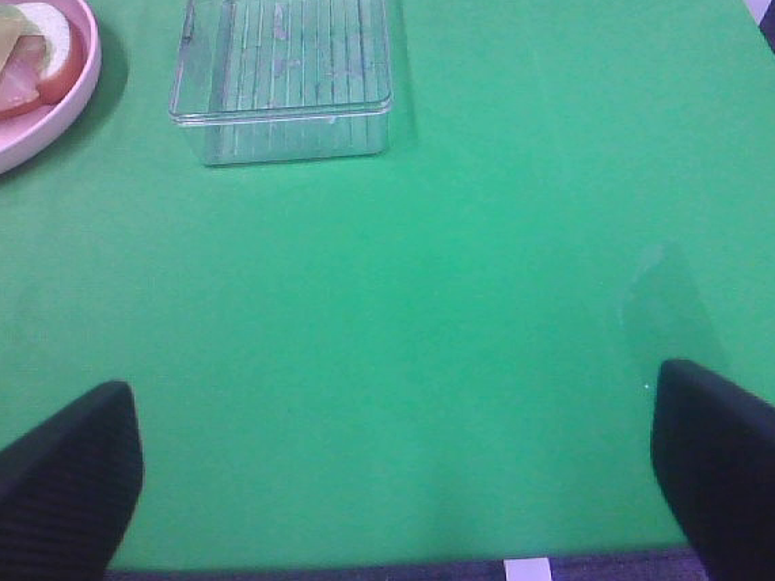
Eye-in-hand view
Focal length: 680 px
<question>How far must the fingertips go to be at the tray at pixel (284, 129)? Tell me briefly.</question>
<answer>Distance from the fingertips to the tray: 315 mm.</answer>
<question>can u tell if the plate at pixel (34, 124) is left or right of gripper
Answer in a sentence.</question>
<answer>With respect to the fingers, the plate is located on the left.</answer>
